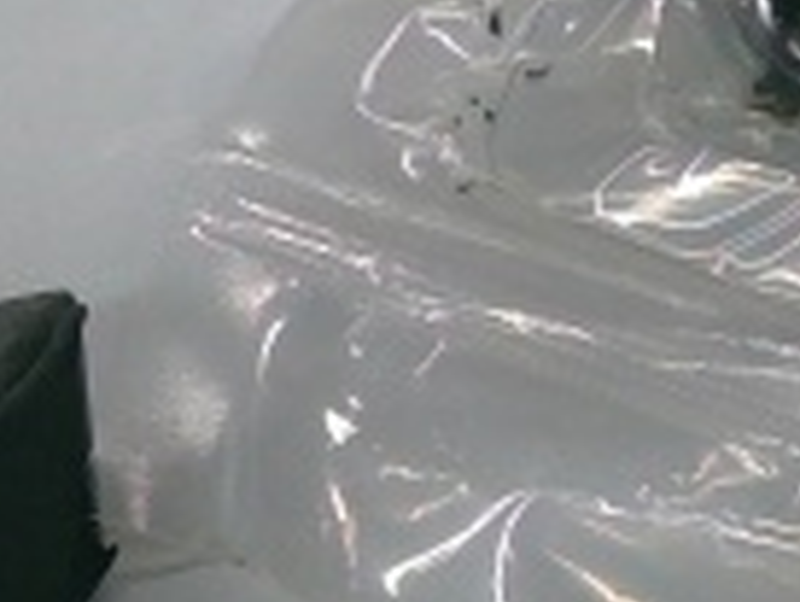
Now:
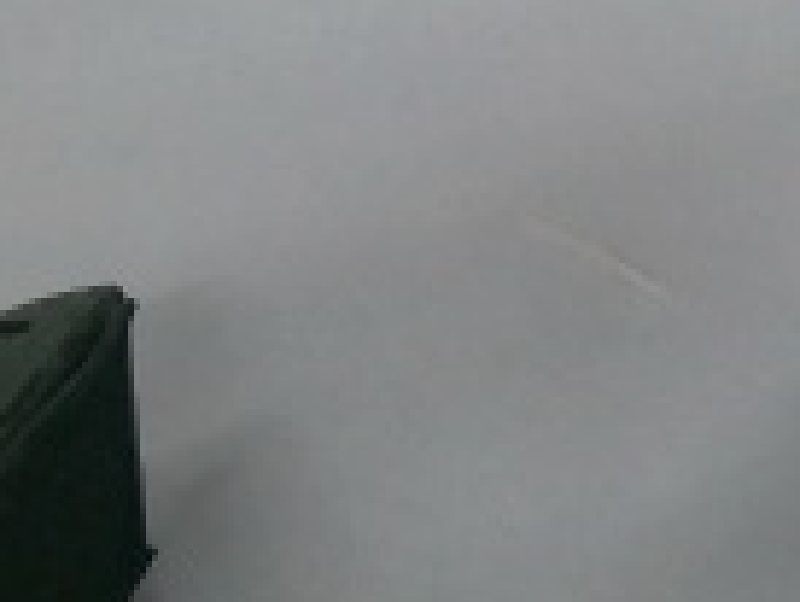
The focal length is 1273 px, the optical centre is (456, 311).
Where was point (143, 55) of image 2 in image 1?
[409, 8]
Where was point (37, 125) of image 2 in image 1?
[300, 73]
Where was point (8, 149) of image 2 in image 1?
[270, 94]
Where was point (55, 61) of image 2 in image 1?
[319, 8]
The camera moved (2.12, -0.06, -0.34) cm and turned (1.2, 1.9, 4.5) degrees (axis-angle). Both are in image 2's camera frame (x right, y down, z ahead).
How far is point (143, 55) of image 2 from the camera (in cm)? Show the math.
Same point in image 1: (409, 8)
Lens distortion: small
With the camera's turn undone = (409, 8) rotated by (-1.2, -1.9, -4.5) degrees = (344, 42)
Parallax in x = 344 - 143 = 201 px
Pixels from centre = 344 - 456 = -112 px
Depth = (focal length · move right - pixels from centre · move ahead) / parallax = (1273 · 2.12 - (-112) · (-0.34)) / 201 = (2698.76 - 38.08) / 201 = 2660.68 / 201 = 13.2 cm
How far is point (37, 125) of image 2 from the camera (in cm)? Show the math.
Same point in image 1: (300, 73)
Lens distortion: small
With the camera's turn undone = (300, 73) rotated by (-1.2, -1.9, -4.5) degrees = (240, 114)
Parallax in x = 240 - 37 = 203 px
Pixels from centre = 240 - 456 = -216 px
Depth = (focal length · move right - pixels from centre · move ahead) / parallax = (1273 · 2.12 - (-216) · (-0.34)) / 203 = (2698.76 - 73.44) / 203 = 2625.32 / 203 = 12.9 cm
